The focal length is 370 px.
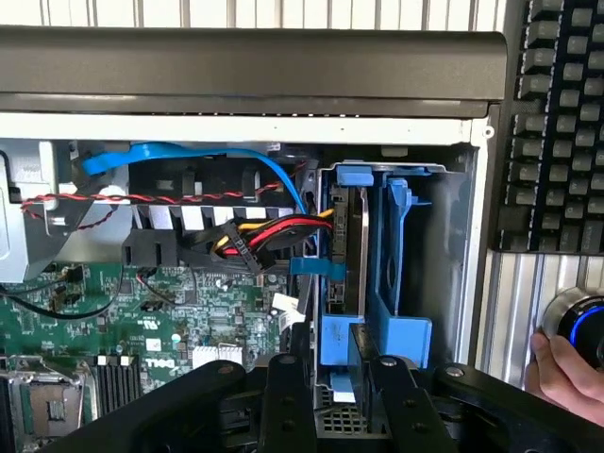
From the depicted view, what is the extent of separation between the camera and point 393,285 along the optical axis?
0.716 ft

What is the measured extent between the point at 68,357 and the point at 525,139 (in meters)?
0.44

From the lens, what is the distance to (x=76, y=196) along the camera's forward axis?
17.1 cm

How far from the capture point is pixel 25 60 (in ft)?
0.51

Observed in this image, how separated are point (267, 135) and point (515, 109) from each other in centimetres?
24.5

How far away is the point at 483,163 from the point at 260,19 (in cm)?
24.8

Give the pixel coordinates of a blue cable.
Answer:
(183, 151)

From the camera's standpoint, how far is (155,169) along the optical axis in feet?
0.76

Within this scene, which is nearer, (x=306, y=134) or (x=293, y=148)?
(x=306, y=134)

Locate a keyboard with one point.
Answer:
(558, 123)

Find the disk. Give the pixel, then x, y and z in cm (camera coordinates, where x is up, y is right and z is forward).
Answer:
(335, 342), at (-5.7, 1.7, 18.9)

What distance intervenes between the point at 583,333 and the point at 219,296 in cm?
32.4

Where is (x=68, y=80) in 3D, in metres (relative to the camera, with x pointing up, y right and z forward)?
(0.064, -0.099, 0.156)

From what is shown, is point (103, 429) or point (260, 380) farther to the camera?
point (260, 380)

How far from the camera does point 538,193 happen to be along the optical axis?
29.9cm

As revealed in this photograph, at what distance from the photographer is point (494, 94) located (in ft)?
0.50

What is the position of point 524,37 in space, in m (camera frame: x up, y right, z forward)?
(0.153, 0.176, 0.290)

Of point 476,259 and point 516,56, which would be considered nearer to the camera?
point 476,259

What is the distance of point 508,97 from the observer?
0.30 meters

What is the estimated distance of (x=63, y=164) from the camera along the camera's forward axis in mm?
180
